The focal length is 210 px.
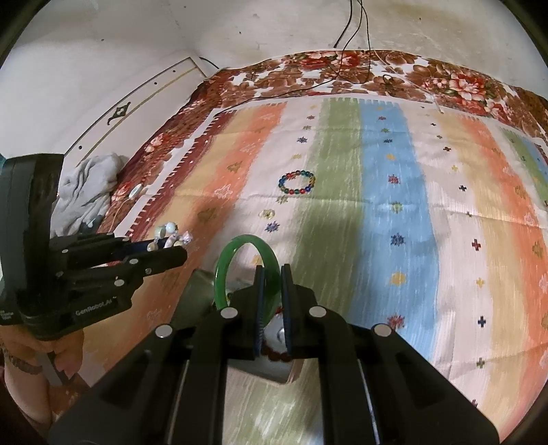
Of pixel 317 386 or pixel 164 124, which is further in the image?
pixel 164 124

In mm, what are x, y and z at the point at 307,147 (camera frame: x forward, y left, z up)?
(428, -71, 158)

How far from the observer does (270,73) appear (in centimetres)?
76.9

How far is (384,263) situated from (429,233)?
0.089m

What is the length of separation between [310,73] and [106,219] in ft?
2.928

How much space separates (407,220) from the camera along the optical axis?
0.881ft

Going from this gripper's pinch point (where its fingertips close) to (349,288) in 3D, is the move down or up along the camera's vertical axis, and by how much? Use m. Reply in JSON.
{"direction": "down", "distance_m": 0.047}

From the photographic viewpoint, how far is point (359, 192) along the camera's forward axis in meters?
0.325

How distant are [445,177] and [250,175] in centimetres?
38.6

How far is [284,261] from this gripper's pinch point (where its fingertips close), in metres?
0.161

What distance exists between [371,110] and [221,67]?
3.210 feet

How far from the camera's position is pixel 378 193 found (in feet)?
1.022

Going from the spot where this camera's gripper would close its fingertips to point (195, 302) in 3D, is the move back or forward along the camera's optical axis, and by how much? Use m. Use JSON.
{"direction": "forward", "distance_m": 0.101}

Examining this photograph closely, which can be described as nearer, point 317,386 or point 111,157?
point 317,386

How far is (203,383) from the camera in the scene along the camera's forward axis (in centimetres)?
4.3

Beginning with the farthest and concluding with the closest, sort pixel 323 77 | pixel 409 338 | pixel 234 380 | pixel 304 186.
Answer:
pixel 323 77, pixel 304 186, pixel 234 380, pixel 409 338

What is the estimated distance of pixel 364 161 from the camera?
1.187ft

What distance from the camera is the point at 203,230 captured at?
35.8cm

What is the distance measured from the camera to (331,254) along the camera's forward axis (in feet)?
0.905

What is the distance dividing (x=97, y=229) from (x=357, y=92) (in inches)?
35.18

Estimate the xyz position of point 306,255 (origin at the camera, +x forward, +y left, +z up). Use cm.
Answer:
(28.5, -4.5, -4.7)

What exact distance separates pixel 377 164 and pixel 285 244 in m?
0.228

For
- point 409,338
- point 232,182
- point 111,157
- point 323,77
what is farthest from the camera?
point 323,77

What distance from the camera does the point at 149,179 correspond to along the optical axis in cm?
54.0

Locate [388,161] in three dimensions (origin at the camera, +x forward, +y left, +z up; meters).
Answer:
(0.346, -0.218, 0.115)

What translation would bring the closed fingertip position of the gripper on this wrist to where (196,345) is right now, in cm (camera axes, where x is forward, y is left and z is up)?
(-7.1, 2.7, -0.6)

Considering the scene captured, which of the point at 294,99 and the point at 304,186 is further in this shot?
the point at 294,99
